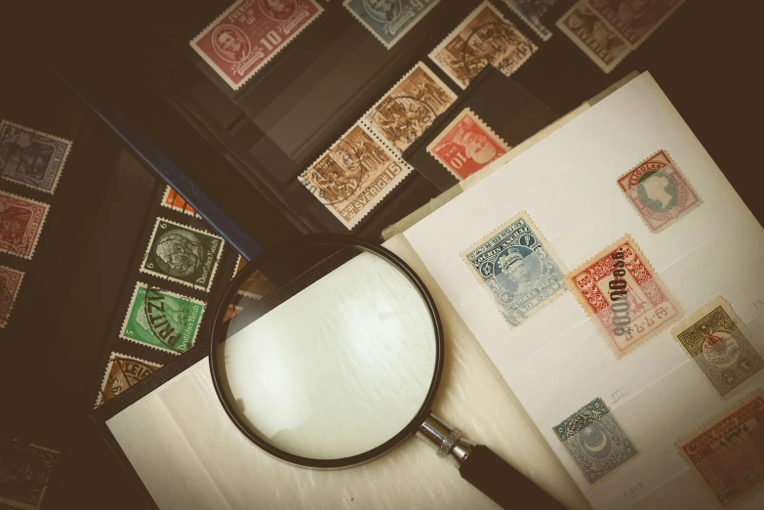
Set the gripper width for the magnifying glass metal rim at pixel 292,247: how wide is it (centimetres)? Digits only.
Answer: 6.0
Am I right that the blue postage stamp at pixel 517,268 is wider than 1 cm?
Answer: yep
Does the width of the brown postage stamp at pixel 659,191 exceed 4 cm?
Answer: nope
Judging by the image, how wide do you think the postage stamp at pixel 623,295 is (centimetres)? Digits only.
Answer: 2.4
please estimate depth for the magnifying glass at pixel 341,363
I need it in centimetres. Digits only.
Answer: 14.9
Estimate the magnifying glass at pixel 341,363's real width, not how big it looks in the image. I need it in centimetres. Digits only.
Answer: 6.3
